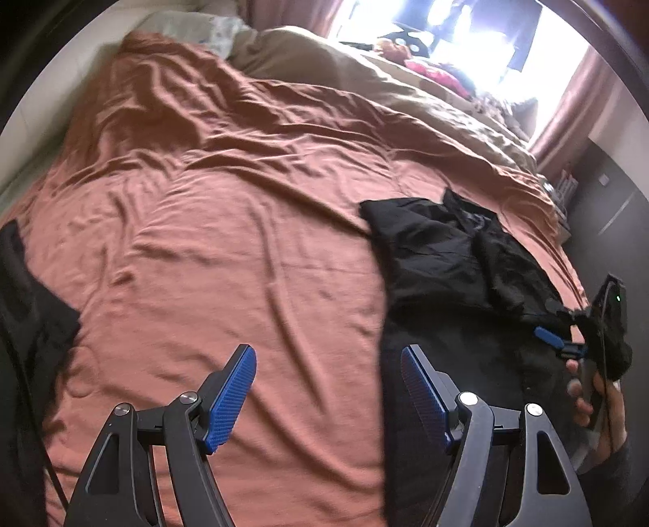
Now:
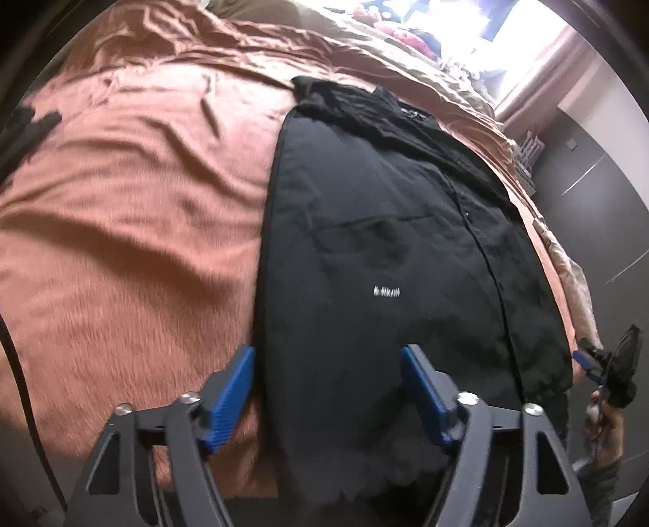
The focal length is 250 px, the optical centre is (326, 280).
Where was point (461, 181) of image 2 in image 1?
[528, 332]
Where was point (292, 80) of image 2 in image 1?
[362, 209]
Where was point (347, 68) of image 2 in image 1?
[403, 150]
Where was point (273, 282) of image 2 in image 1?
out of view
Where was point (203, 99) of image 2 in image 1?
[273, 298]
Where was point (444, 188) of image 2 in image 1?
[515, 366]
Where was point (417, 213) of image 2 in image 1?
hidden
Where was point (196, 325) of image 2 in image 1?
out of view
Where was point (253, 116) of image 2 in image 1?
[345, 334]
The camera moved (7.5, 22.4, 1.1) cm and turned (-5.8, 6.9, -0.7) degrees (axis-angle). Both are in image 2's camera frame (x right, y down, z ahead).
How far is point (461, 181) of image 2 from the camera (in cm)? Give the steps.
Same point in image 1: (528, 332)
Lens distortion: too large to triangulate
Estimated depth ≈ 34.8 cm
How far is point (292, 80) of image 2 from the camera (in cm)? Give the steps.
Same point in image 1: (362, 209)
Lens distortion: too large to triangulate
Estimated depth ≈ 34.7 cm
